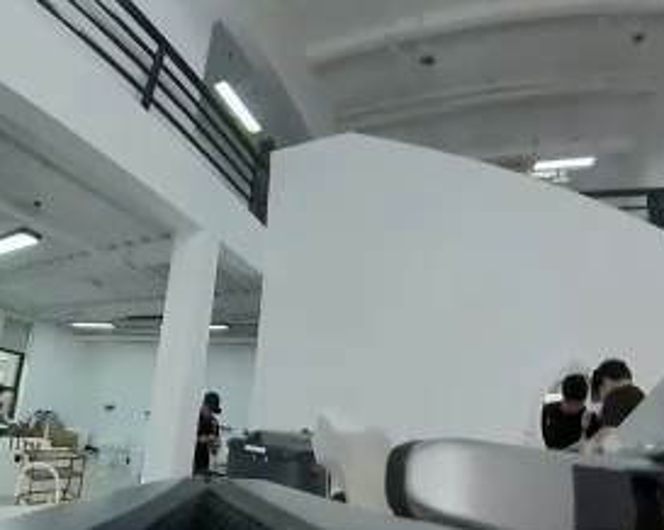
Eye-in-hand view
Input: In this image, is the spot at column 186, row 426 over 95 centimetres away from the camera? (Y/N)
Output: Y
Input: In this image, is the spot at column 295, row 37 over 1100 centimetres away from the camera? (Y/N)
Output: N
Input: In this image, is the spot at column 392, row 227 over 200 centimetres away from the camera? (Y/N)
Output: Y
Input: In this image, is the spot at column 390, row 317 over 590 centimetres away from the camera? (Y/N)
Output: N
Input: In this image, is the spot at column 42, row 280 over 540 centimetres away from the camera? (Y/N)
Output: N
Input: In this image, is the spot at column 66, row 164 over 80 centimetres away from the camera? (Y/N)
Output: Y
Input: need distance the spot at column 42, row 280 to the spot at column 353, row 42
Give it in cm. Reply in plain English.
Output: Measured point to point, the spot at column 42, row 280 and the spot at column 353, row 42 are 516 centimetres apart.
